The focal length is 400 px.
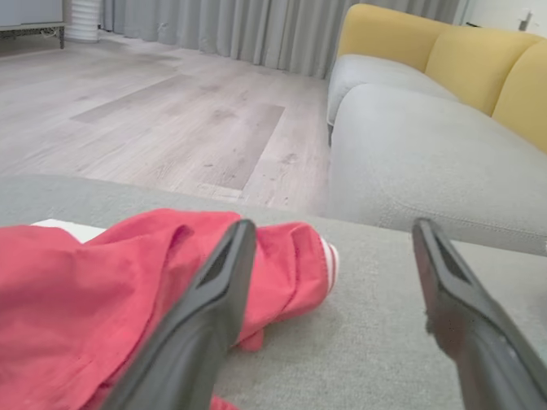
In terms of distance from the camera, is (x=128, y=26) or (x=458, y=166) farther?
(x=128, y=26)

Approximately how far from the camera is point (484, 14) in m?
2.514

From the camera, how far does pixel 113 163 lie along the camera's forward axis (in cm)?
132.3

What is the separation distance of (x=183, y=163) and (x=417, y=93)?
0.863 meters

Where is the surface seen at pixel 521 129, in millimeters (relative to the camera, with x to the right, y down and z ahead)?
(841, -257, 1245)

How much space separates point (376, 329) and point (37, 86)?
6.782 feet

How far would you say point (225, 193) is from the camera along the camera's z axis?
125.0 centimetres

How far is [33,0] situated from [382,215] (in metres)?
2.505

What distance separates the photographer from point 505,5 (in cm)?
220.4

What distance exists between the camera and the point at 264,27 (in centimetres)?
342.9

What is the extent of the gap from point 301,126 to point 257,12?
6.100 ft

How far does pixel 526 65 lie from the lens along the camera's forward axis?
1.316 metres

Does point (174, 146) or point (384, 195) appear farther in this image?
point (174, 146)

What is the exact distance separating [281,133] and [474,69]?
94.0 centimetres

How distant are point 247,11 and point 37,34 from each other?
1540mm

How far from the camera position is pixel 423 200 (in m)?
0.589

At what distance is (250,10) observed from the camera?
3397 mm

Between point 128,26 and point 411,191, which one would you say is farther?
point 128,26

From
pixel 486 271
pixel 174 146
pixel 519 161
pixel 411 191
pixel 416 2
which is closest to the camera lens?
pixel 486 271

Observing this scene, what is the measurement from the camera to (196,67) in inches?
112.95

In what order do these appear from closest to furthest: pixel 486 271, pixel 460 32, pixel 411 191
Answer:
pixel 486 271, pixel 411 191, pixel 460 32

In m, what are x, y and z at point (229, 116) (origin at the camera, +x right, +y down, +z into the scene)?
(-0.203, -0.426, 1.969)

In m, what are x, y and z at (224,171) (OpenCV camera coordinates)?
(-0.162, -0.115, 1.393)
